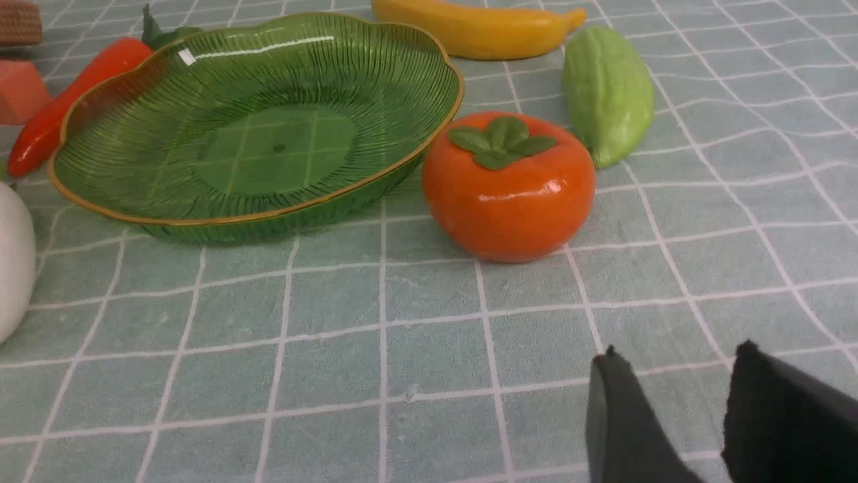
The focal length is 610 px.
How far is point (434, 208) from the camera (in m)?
0.299
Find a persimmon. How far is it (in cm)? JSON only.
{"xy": [509, 188], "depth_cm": 27.3}
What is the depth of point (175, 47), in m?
0.445
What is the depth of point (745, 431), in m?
0.103
